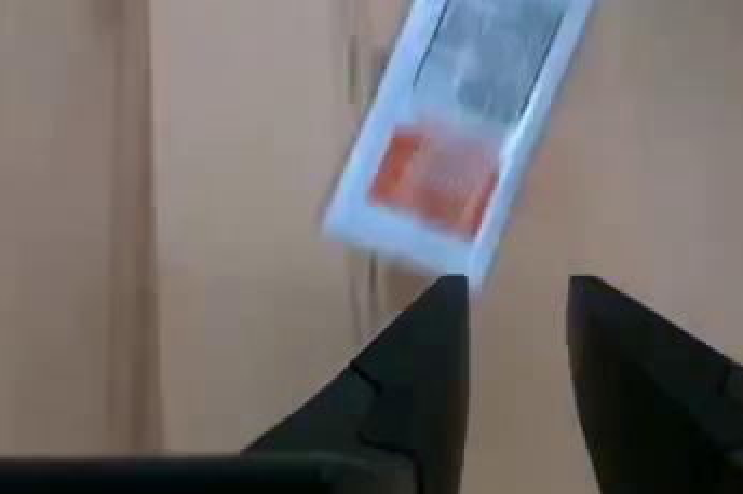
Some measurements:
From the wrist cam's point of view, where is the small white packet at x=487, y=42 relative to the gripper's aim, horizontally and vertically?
0.2 in to the left, 1.3 in up.

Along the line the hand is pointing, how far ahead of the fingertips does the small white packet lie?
Approximately 1.7 in.

